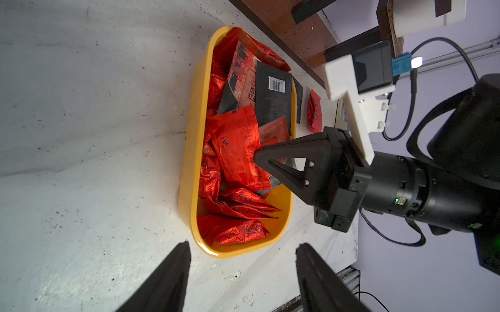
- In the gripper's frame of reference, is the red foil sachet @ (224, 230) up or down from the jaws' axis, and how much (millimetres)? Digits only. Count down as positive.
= +68
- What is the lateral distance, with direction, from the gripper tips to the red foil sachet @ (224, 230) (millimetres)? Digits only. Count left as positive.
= +23
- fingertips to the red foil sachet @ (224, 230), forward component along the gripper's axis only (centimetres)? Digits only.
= 7.4
